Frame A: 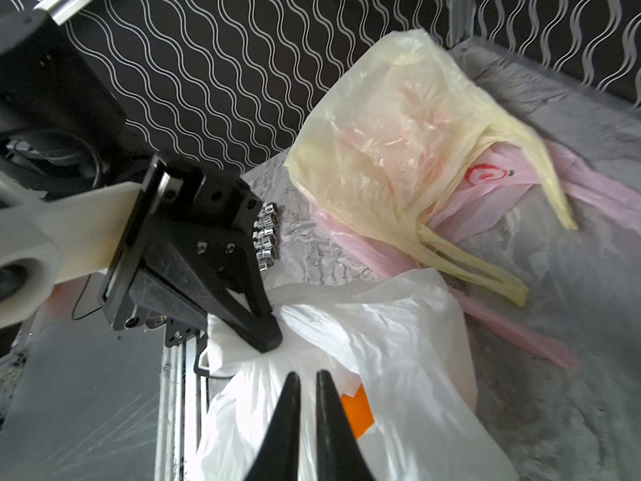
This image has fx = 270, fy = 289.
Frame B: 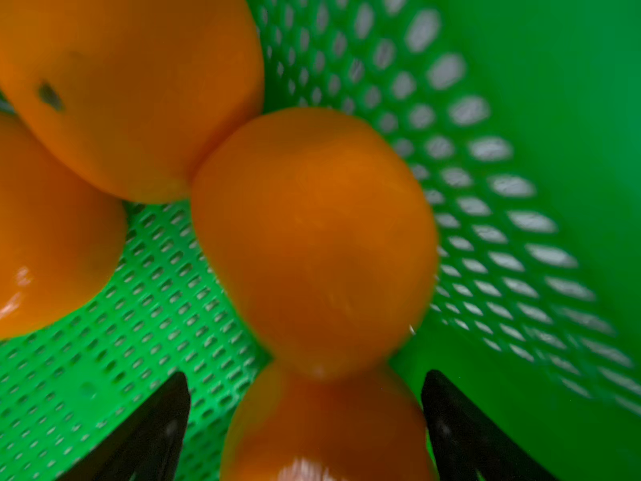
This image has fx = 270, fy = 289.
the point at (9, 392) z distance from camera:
13 cm.
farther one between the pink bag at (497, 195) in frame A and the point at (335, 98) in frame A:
The point at (335, 98) in frame A.
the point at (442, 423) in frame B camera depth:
9 cm.
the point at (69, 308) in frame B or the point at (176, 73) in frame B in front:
The point at (176, 73) in frame B.
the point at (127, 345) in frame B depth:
13 cm.
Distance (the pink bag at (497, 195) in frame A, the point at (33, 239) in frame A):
47 cm.
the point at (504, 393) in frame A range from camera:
29 cm.
